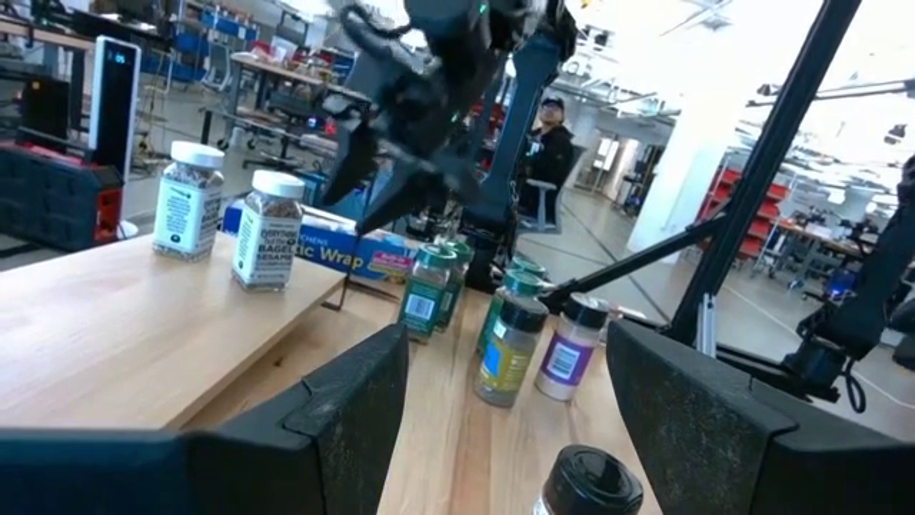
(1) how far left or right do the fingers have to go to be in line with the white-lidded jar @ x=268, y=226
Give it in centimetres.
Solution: 19.0 centimetres to the left
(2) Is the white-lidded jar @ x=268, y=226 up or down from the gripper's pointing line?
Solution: down
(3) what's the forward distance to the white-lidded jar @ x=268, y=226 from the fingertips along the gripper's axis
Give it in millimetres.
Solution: 317 millimetres
